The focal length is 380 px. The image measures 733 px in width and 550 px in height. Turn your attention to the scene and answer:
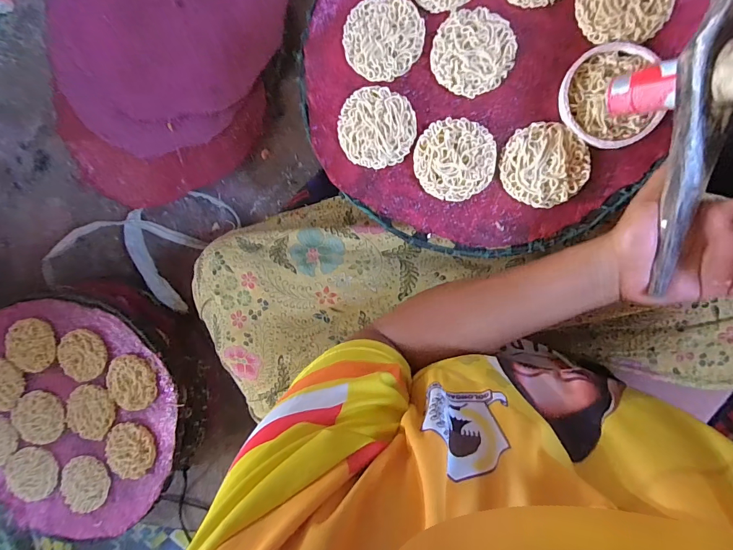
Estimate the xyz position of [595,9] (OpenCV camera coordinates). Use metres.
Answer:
(0.202, -0.233, 0.338)

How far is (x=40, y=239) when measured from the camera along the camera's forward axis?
2.231ft

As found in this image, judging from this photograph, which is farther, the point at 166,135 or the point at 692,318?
the point at 166,135

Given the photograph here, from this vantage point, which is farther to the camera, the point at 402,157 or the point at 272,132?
the point at 272,132

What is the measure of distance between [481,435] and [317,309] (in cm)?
25.4

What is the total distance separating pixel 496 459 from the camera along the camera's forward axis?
222 mm

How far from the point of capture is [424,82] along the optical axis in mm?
373

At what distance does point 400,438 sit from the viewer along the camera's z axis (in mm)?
229

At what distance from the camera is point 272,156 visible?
609 mm

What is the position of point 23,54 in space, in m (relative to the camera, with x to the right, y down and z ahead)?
(-0.562, -0.362, 0.630)

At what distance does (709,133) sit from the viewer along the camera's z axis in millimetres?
265

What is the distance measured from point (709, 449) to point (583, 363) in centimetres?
18.9

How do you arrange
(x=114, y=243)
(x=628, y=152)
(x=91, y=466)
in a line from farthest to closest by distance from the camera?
(x=114, y=243) > (x=91, y=466) > (x=628, y=152)

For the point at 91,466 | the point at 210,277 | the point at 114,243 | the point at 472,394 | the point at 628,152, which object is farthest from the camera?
the point at 114,243

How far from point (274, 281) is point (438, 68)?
286 mm

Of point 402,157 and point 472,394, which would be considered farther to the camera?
point 402,157

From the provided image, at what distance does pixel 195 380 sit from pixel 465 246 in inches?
18.59

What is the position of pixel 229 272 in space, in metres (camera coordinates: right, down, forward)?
(-0.170, -0.003, 0.478)

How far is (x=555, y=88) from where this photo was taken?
0.355 m

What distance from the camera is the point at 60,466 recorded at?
55.1 centimetres

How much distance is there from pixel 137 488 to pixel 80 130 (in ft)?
1.844

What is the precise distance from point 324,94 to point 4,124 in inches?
24.53

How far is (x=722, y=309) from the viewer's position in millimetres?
383
